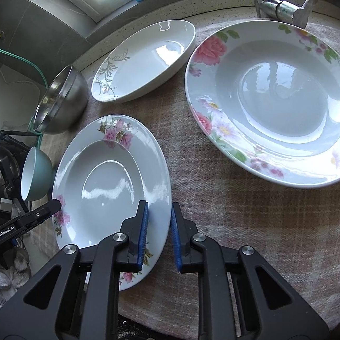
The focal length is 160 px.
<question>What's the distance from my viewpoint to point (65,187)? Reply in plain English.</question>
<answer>About 19.7 centimeters from the camera.</answer>
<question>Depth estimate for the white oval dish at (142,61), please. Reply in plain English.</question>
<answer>Close to 21.6 centimeters.</answer>
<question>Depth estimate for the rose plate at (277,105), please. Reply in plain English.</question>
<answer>I'd estimate 11.5 centimeters.</answer>
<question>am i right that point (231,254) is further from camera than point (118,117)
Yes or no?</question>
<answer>no</answer>
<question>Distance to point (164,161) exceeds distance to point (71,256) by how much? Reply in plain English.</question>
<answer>About 6.6 centimeters further away.</answer>
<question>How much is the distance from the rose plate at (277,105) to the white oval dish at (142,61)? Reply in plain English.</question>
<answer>Just about 21.1 centimeters.</answer>
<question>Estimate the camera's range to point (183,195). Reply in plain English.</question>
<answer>Estimated at 14.0 centimeters.</answer>
